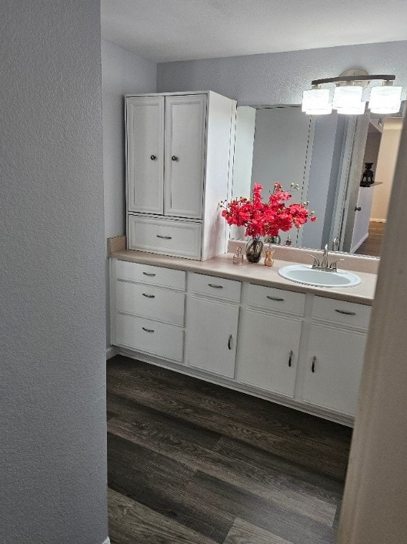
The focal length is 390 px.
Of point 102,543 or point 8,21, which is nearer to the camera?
point 8,21

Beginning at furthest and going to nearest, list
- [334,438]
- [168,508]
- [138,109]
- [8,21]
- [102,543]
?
[138,109]
[334,438]
[168,508]
[102,543]
[8,21]

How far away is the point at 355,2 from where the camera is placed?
5.77ft

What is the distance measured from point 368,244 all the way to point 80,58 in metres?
1.96

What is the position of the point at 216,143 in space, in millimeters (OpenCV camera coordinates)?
(86, -847, 2613)

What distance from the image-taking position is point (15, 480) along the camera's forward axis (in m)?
1.07

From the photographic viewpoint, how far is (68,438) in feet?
4.00

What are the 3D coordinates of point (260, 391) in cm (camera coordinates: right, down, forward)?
(36, 76, 253)

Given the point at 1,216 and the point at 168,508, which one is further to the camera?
the point at 168,508

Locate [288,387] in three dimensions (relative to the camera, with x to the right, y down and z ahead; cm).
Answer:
(51, 70, 238)

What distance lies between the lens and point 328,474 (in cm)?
194

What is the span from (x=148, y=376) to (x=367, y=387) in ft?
8.79

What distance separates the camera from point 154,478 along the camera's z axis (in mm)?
1858

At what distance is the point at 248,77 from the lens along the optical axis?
268 cm

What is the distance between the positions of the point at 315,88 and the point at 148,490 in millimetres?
2414

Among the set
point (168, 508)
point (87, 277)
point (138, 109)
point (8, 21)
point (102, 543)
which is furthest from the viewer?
point (138, 109)

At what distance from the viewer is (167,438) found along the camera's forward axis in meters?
2.13

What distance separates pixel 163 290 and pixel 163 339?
0.35m

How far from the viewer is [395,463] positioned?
0.75 feet

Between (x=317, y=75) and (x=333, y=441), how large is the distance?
7.12 ft

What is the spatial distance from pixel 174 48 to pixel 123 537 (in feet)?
8.83

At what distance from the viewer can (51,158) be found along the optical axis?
99cm
